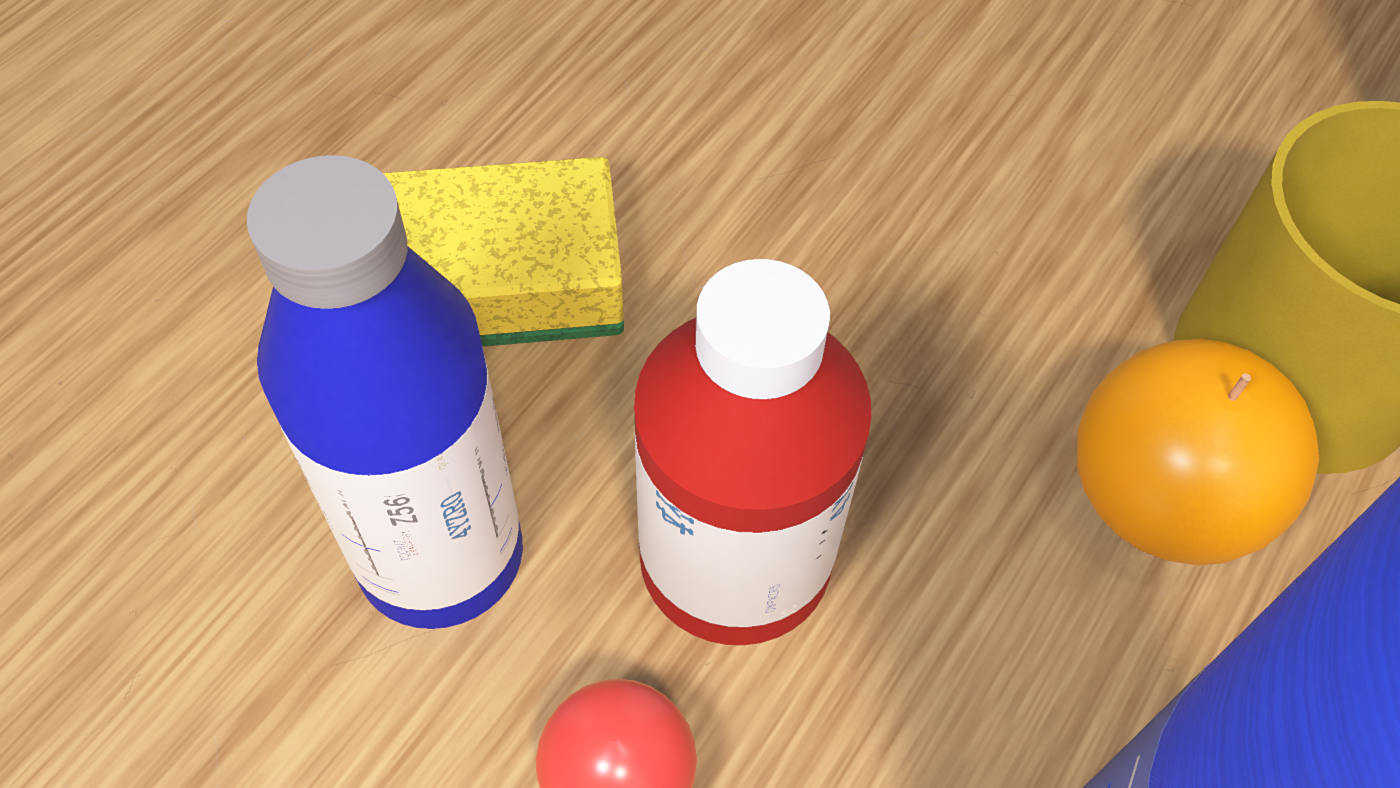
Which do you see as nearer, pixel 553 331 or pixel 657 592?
pixel 657 592

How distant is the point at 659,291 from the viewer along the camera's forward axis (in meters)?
0.456

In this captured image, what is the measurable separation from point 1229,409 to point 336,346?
0.789 feet

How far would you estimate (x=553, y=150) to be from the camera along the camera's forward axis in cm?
48.9

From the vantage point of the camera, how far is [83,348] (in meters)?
0.438

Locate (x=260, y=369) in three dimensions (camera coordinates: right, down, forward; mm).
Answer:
(-101, -6, 299)

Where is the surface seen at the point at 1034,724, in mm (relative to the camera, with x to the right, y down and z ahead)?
(97, 96, 378)

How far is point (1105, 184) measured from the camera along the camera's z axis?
1.598 ft

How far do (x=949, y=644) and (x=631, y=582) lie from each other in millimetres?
97

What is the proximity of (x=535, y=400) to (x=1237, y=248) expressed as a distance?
0.741 ft

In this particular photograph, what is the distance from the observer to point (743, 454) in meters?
0.306

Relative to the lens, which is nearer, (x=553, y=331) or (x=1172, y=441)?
(x=1172, y=441)

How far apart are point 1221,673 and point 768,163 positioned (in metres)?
0.323

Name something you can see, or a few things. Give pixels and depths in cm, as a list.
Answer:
- bottle (383, 395): 28.7 cm

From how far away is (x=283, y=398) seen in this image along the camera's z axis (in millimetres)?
292

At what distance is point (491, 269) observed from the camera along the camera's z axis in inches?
16.55

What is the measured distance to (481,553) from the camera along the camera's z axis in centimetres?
36.2

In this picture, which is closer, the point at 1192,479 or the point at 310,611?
the point at 1192,479
